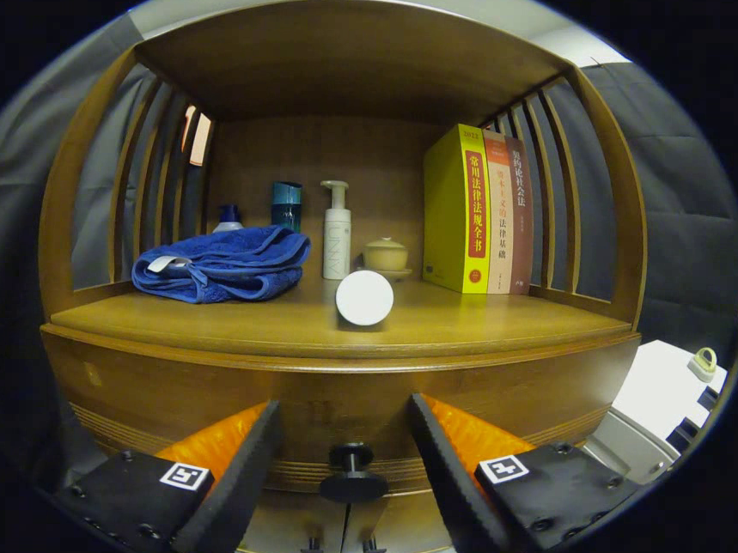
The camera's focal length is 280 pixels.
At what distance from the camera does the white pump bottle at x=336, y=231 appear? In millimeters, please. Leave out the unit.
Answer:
512
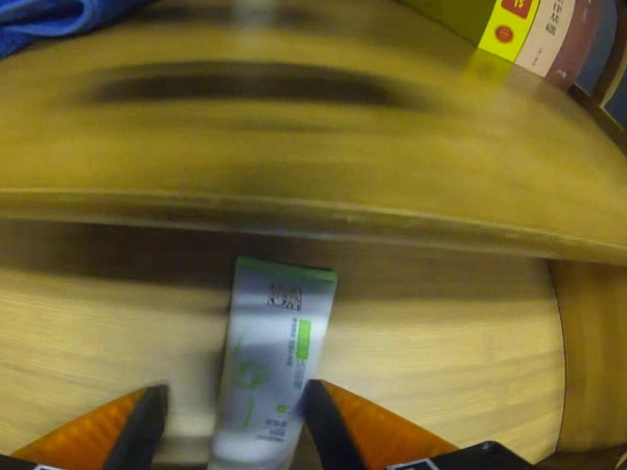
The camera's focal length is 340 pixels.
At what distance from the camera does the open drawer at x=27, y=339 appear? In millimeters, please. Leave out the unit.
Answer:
122
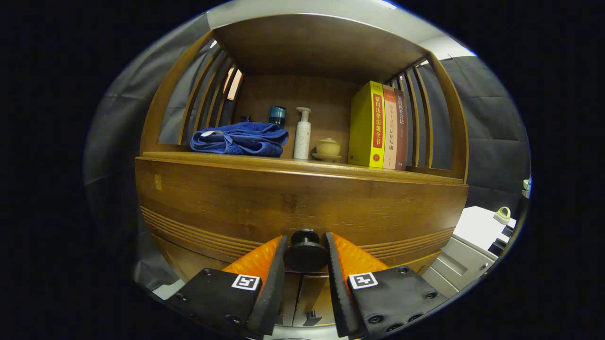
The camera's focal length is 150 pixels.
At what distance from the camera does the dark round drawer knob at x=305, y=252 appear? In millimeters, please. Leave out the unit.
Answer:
108
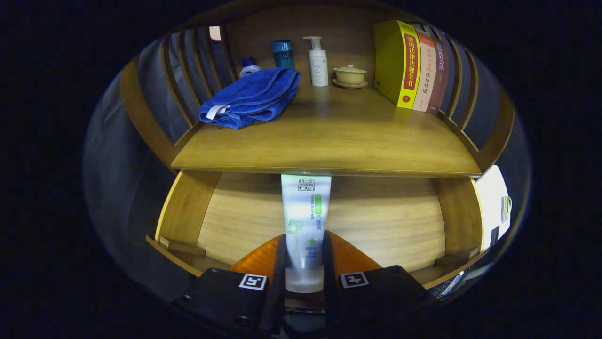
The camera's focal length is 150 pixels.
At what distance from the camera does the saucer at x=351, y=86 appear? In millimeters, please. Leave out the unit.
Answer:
339
